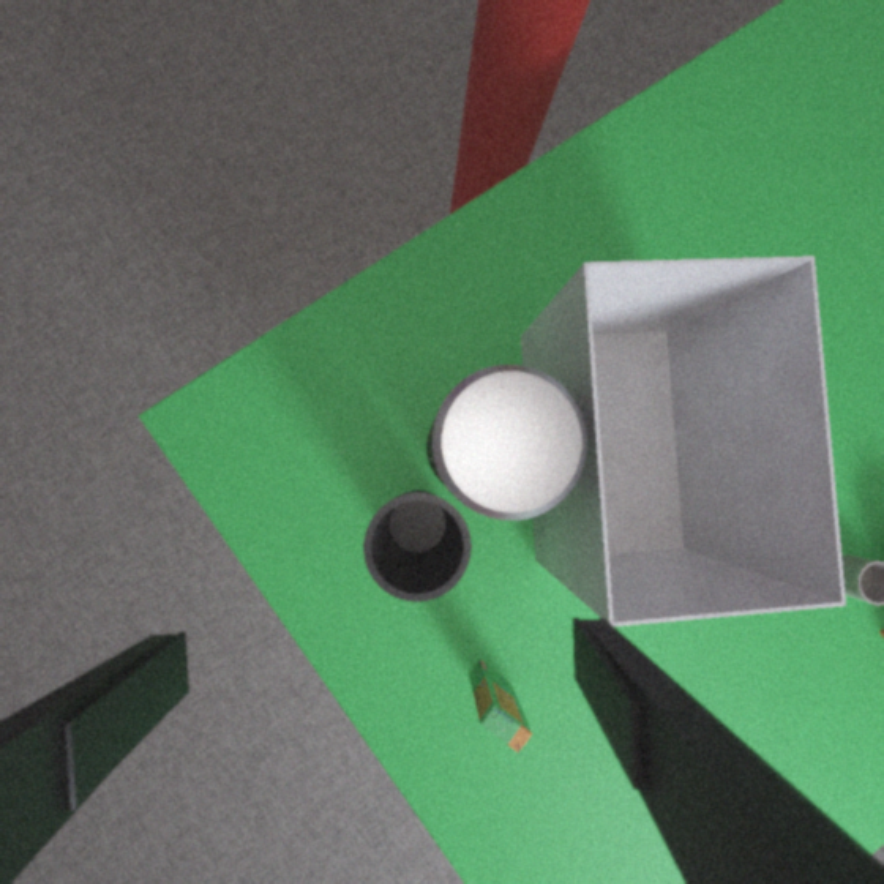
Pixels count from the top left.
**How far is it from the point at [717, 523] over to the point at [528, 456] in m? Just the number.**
0.177

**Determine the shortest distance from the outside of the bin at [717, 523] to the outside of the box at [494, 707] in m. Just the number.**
0.079

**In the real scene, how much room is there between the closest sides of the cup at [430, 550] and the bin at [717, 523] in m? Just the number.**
0.055

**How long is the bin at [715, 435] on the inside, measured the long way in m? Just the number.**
0.161

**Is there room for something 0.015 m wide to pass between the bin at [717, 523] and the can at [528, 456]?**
no

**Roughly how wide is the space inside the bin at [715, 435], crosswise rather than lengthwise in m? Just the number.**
0.109

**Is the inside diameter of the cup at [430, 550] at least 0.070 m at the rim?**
no

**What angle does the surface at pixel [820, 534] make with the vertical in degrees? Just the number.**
0

